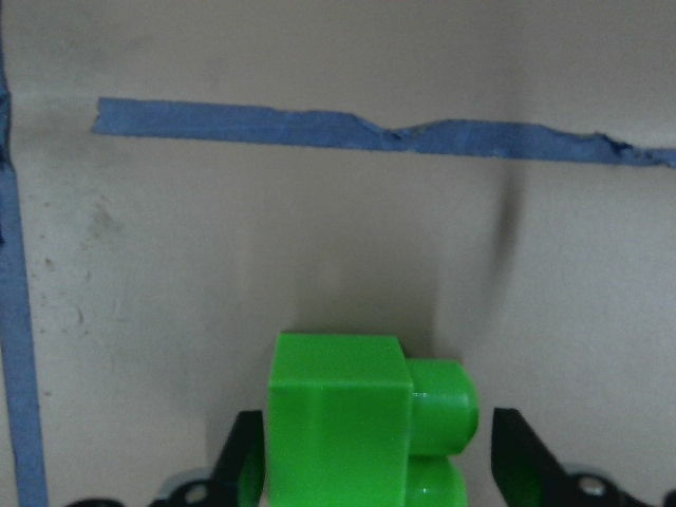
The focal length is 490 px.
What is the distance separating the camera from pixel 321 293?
0.500 ft

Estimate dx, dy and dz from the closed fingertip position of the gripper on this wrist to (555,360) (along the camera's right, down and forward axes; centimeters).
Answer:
(5.8, -2.3, 0.0)

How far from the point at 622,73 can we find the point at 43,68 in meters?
0.162

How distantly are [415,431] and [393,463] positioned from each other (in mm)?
10

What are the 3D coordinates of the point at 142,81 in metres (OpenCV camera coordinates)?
(-0.055, -0.048, 0.136)

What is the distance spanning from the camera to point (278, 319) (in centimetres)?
15.4

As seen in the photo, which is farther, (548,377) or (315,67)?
(548,377)

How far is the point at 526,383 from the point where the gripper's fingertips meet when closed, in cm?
5.2

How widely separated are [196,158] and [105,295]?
0.168 feet

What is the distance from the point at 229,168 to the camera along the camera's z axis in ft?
0.468

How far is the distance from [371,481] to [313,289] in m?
0.056

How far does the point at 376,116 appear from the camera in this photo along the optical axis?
0.141 meters

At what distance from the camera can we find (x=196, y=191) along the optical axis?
14.4 cm

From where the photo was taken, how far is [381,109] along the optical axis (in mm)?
140

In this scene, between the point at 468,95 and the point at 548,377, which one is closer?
the point at 468,95

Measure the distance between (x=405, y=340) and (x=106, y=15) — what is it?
5.01 inches

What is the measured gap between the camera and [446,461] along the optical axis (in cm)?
14.7

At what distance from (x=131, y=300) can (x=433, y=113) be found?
107mm

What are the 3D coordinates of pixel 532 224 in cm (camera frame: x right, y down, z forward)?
(5.9, -0.9, 14.9)

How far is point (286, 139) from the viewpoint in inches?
5.56

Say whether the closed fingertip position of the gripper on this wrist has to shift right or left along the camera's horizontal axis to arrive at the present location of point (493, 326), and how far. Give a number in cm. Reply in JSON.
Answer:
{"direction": "right", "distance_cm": 3.7}

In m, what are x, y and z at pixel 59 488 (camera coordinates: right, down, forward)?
(-0.096, 0.080, 0.167)

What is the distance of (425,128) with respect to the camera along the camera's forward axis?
14.2 centimetres
